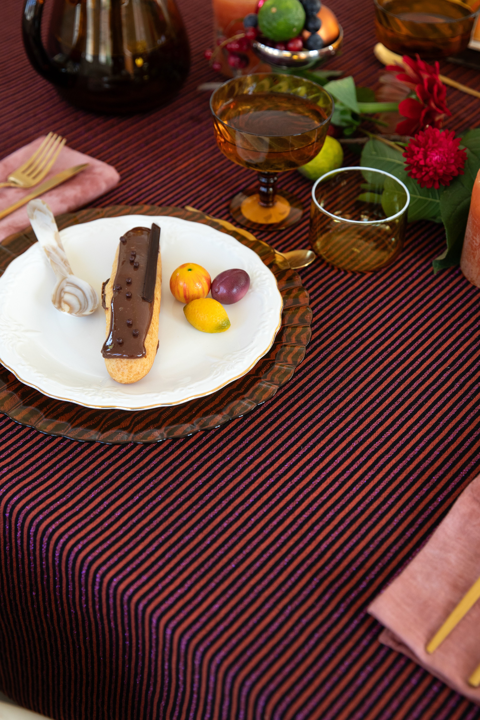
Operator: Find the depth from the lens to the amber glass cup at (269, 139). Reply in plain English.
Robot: The range from the camera to the amber glass cup at (269, 139) is 0.702 m.
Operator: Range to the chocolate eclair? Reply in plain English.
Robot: The chocolate eclair sits 0.632 m from the camera.
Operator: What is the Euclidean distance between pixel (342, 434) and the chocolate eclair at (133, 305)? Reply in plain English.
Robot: The distance from pixel (342, 434) to the chocolate eclair at (133, 305) is 0.178 m.
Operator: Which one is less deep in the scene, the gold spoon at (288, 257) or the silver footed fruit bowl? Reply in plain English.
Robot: Between the gold spoon at (288, 257) and the silver footed fruit bowl, the one that comes first in depth is the gold spoon.
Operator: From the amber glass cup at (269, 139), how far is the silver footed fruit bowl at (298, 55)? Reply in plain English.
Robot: The straight-line distance between the amber glass cup at (269, 139) and the silver footed fruit bowl at (298, 55) is 0.208 m.
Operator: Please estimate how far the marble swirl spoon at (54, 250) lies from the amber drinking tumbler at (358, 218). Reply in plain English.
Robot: The straight-line distance between the marble swirl spoon at (54, 250) and the amber drinking tumbler at (358, 218) is 0.266 m.
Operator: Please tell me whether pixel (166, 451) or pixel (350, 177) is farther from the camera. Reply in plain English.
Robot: Measured from the camera, the farther of pixel (166, 451) and pixel (350, 177) is pixel (350, 177).
